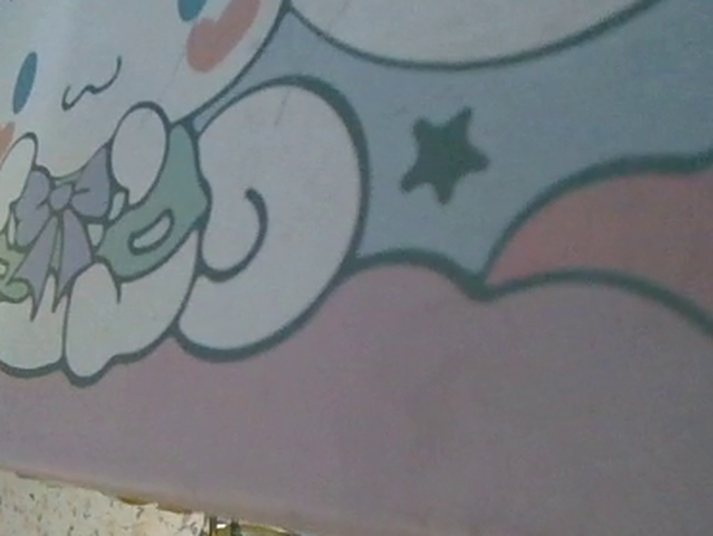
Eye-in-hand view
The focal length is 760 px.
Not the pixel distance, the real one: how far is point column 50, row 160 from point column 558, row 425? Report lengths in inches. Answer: The segment joining point column 50, row 160 and point column 558, row 425 has a length of 2.4 inches.
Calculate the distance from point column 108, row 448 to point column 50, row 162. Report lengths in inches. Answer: A string stretched from point column 108, row 448 to point column 50, row 162 would measure 1.4 inches.
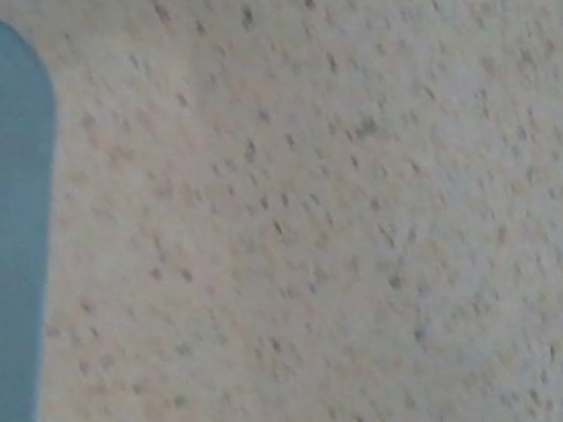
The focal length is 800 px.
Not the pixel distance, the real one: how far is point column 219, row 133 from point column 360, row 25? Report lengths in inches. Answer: The segment joining point column 219, row 133 and point column 360, row 25 has a length of 2.2 inches.
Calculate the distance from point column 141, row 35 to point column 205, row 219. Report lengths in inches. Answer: A string stretched from point column 141, row 35 to point column 205, row 219 would measure 1.9 inches.
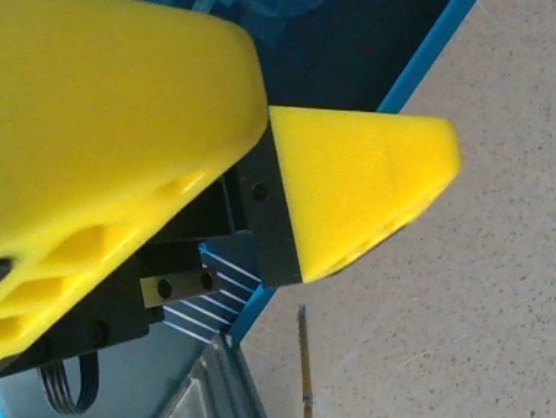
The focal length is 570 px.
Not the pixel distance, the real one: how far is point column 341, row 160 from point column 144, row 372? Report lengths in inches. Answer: The segment joining point column 341, row 160 and point column 144, row 372 has a length of 26.3 inches.
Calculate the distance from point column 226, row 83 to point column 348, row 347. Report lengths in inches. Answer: A string stretched from point column 226, row 83 to point column 348, row 347 would measure 18.4 inches.
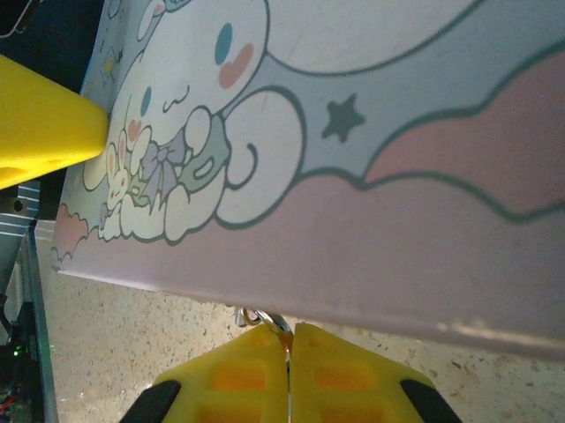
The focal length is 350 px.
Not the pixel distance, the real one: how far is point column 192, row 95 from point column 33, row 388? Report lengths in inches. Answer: The segment joining point column 192, row 95 and point column 33, row 388 has a length of 17.2 inches.
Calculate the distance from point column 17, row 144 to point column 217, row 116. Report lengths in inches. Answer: A string stretched from point column 17, row 144 to point column 217, row 116 would measure 2.5 inches.
